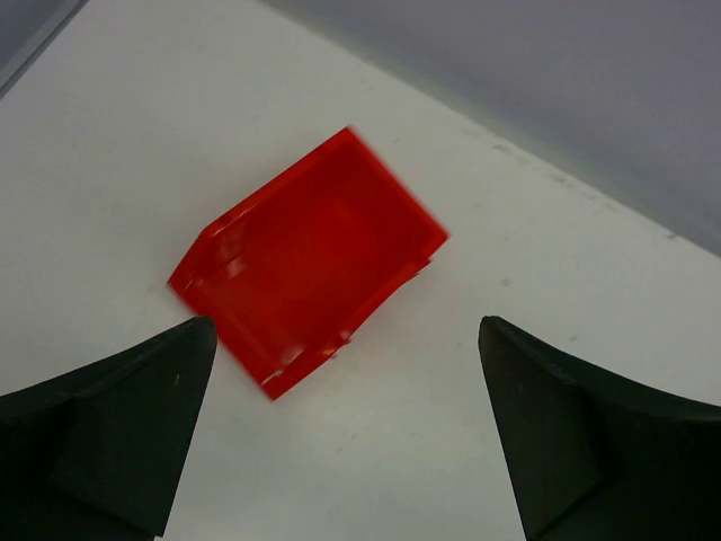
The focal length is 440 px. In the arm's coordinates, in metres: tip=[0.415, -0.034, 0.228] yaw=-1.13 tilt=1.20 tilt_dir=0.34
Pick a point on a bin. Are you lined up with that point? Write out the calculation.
Bin: at (310, 262)
Going straight down, the gripper lands at: (291, 391)
Gap right in the image ≈ 0.014 m
Gap up in the image ≈ 0.113 m
Image right, in the arm's axes = (cos(yaw), sin(yaw)) = (cos(-1.13), sin(-1.13)) = (0.427, -0.904)
Image up, in the arm's axes = (-sin(yaw), cos(yaw)) = (0.904, 0.427)
Move = gap right × image right + gap up × image up = 0.014 × (0.427, -0.904) + 0.113 × (0.904, 0.427) = (0.108, 0.036) m
New position = tip + move = (0.415, -0.034) + (0.108, 0.036) = (0.523, 0.002) m
Distance to move = √(0.108² + 0.036²) = 0.114 m
Lined up (within 0.02 m)? 0.114 ≥ 0.02, so no
